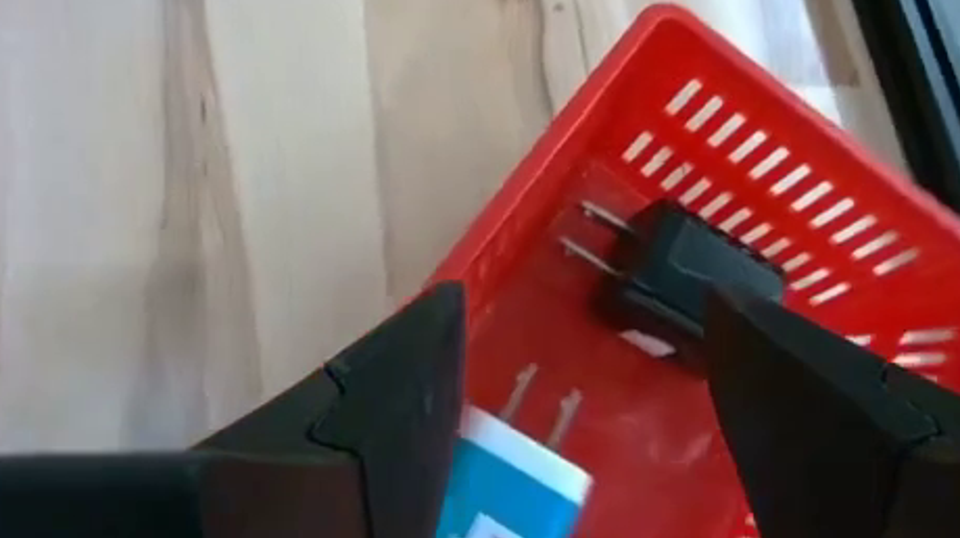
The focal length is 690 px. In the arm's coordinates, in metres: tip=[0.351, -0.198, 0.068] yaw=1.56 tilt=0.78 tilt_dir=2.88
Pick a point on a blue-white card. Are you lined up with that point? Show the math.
Blue-white card: at (506, 497)
Where the gripper would land if lowered vertically: (498, 385)
Error right in the image ≈ -0.004 m
Error up in the image ≈ -0.028 m
Image right, in the arm's axes = (cos(yaw), sin(yaw)) = (cos(1.56), sin(1.56)) = (0.011, 1.000)
Image up, in the arm's axes = (-sin(yaw), cos(yaw)) = (-1.000, 0.011)
Move = error right * image right + error up * image up = -0.004 * (0.011, 1.000) + (-0.028) * (-1.000, 0.011) = (0.028, -0.004) m
New position = tip + move = (0.351, -0.198) + (0.028, -0.004) = (0.379, -0.202) m
Distance to move = sqrt(0.028^2 + (-0.004)^2) = 0.028 m
Lined up (within 0.02 m)? 0.028 >= 0.02, so no
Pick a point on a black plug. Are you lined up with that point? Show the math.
Black plug: at (673, 255)
Where the gripper would land if lowered vertically: (498, 385)
Error right in the image ≈ 0.043 m
Error up in the image ≈ 0.032 m
Image right, in the arm's axes = (cos(yaw), sin(yaw)) = (cos(1.56), sin(1.56)) = (0.011, 1.000)
Image up, in the arm's axes = (-sin(yaw), cos(yaw)) = (-1.000, 0.011)
Move = error right * image right + error up * image up = 0.043 * (0.011, 1.000) + 0.032 * (-1.000, 0.011) = (-0.032, 0.043) m
New position = tip + move = (0.351, -0.198) + (-0.032, 0.043) = (0.319, -0.155) m
Distance to move = sqrt((-0.032)^2 + 0.043^2) = 0.054 m
Lined up (within 0.02 m)? 0.054 >= 0.02, so no
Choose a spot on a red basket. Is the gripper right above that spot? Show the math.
Red basket: at (766, 226)
Where the gripper would land if lowered vertically: (498, 385)
Error right in the image ≈ 0.072 m
Error up in the image ≈ 0.043 m
Image right, in the arm's axes = (cos(yaw), sin(yaw)) = (cos(1.56), sin(1.56)) = (0.011, 1.000)
Image up, in the arm's axes = (-sin(yaw), cos(yaw)) = (-1.000, 0.011)
Move = error right * image right + error up * image up = 0.072 * (0.011, 1.000) + 0.043 * (-1.000, 0.011) = (-0.042, 0.072) m
New position = tip + move = (0.351, -0.198) + (-0.042, 0.072) = (0.309, -0.126) m
Distance to move = sqrt((-0.042)^2 + 0.072^2) = 0.083 m
Lined up (within 0.02 m)? 0.083 >= 0.02, so no
